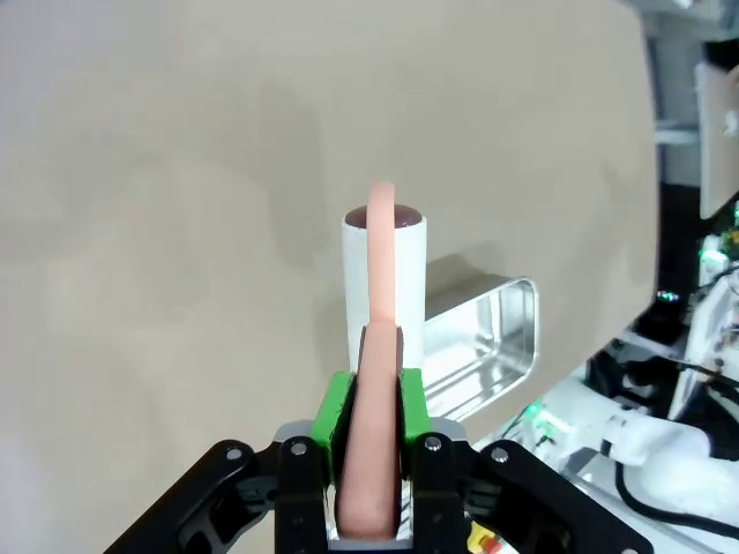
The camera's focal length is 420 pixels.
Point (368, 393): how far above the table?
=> 21.1 centimetres
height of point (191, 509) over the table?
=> 23.9 centimetres
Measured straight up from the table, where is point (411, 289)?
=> 15.6 centimetres
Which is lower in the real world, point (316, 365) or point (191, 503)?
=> point (316, 365)
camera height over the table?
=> 32.4 centimetres
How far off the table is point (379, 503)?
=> 25.0 centimetres
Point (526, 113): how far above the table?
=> 0.0 centimetres
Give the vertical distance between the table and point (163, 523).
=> 24.2 centimetres
